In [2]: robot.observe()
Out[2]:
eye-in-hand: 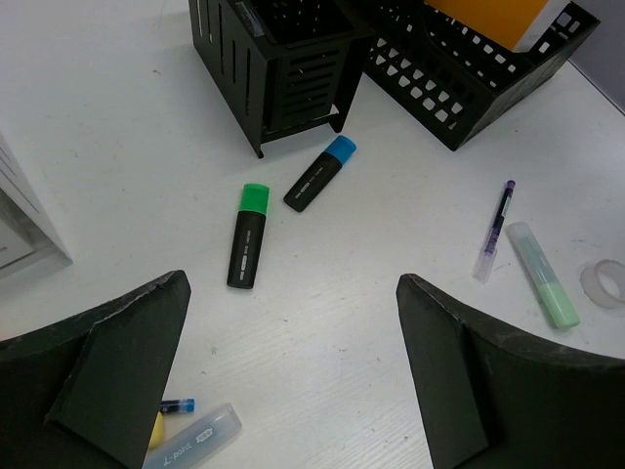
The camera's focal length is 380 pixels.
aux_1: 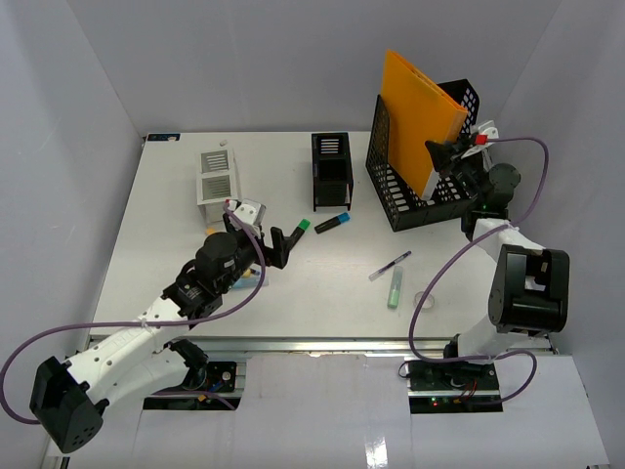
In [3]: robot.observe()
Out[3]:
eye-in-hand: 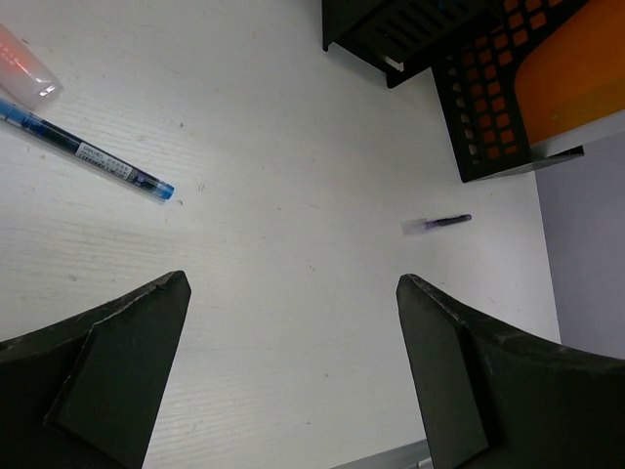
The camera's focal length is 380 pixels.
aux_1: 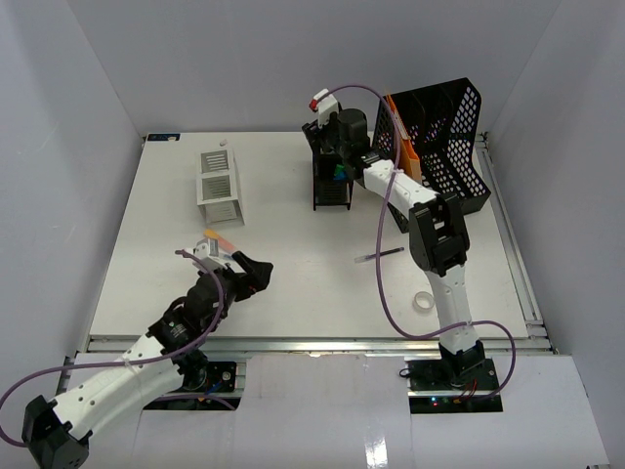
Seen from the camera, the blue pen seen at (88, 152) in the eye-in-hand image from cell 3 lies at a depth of 21.7 centimetres.
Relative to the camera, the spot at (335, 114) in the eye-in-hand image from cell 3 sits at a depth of 37.2 centimetres.
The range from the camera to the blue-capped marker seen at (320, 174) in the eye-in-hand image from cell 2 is 40.2 centimetres.
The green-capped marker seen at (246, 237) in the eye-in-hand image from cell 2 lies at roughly 35.5 centimetres from the camera.
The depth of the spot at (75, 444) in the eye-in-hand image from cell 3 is 8.0 centimetres.
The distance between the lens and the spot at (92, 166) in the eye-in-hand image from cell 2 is 38.0 centimetres.
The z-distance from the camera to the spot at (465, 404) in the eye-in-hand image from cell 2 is 8.6 centimetres.
